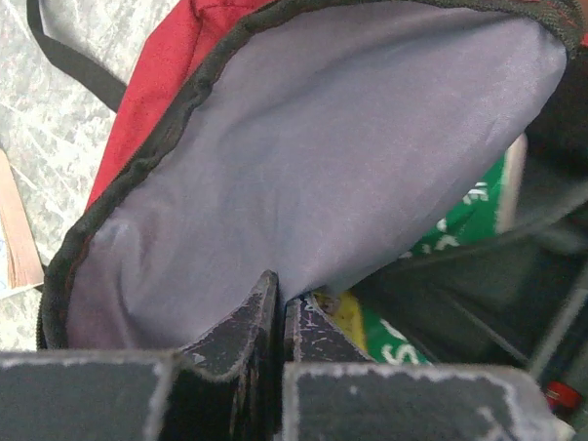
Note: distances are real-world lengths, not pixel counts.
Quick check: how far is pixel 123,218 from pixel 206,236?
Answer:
45mm
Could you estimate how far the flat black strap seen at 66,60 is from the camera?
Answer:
361mm
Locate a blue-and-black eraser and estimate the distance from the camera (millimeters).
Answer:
no blue-and-black eraser in this image
